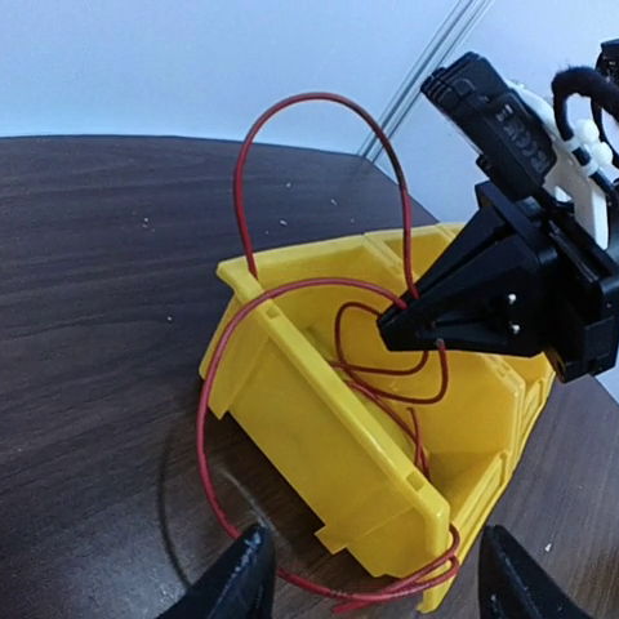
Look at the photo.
Is the yellow bin located at (x=344, y=457) located at the right of the gripper, in this picture? Reply YES or NO.
Answer:
NO
The yellow bin located at (x=344, y=457) is how far from the camera?
Answer:
17.3 centimeters
